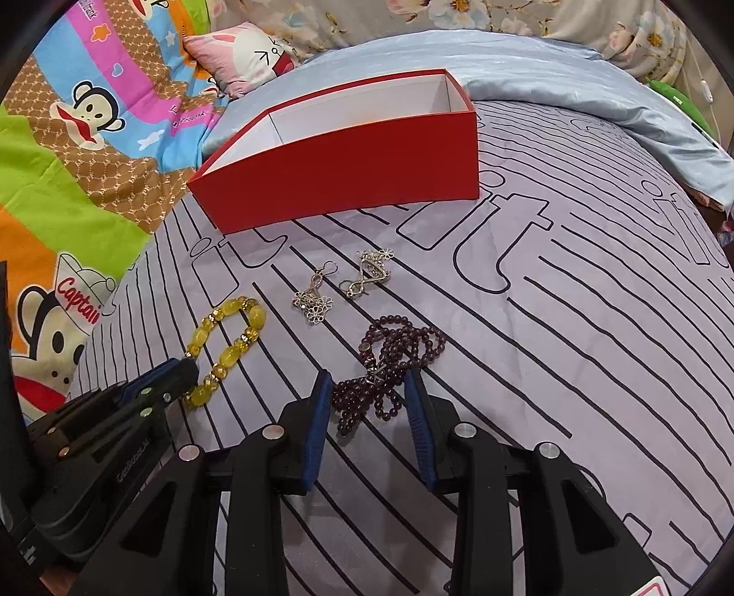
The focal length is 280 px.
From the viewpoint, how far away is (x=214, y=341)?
172 millimetres

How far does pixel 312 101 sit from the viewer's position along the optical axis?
275mm

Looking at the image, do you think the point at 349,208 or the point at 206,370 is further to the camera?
the point at 349,208

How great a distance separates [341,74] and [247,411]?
0.623 metres

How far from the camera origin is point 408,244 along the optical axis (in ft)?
0.566

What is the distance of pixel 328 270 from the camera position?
0.177 m

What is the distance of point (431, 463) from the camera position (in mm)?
69

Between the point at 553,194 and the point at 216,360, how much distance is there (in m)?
0.265

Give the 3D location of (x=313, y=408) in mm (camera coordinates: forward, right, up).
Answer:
(92, -19, -34)

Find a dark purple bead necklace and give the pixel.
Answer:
(390, 361)

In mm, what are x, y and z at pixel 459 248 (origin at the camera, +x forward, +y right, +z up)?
(161, 54, 36)

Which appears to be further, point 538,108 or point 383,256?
point 538,108

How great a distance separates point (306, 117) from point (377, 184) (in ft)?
0.688

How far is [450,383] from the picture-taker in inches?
4.81

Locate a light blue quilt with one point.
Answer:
[573,77]

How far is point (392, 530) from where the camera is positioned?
92mm

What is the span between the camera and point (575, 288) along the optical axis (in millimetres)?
127

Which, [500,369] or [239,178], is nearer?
[500,369]

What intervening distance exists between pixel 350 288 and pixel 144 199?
0.475m
